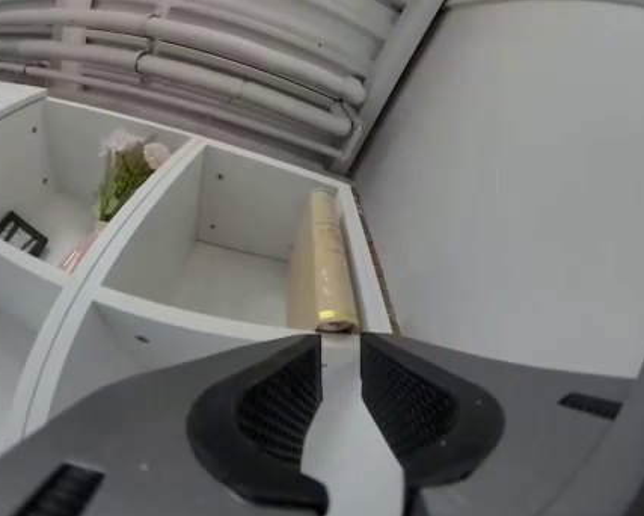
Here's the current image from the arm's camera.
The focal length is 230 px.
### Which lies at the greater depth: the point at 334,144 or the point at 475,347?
the point at 334,144

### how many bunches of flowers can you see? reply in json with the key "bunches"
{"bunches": 1}

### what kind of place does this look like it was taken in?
it's indoors, looking up at a shelving unit with pipes running overhead.

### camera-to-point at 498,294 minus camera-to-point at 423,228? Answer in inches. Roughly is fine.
-11 inches

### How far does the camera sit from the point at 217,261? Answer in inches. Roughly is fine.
20 inches

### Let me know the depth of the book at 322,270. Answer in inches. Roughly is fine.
10 inches

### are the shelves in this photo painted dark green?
no, the shelves are white.

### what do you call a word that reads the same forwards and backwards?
a palindrome

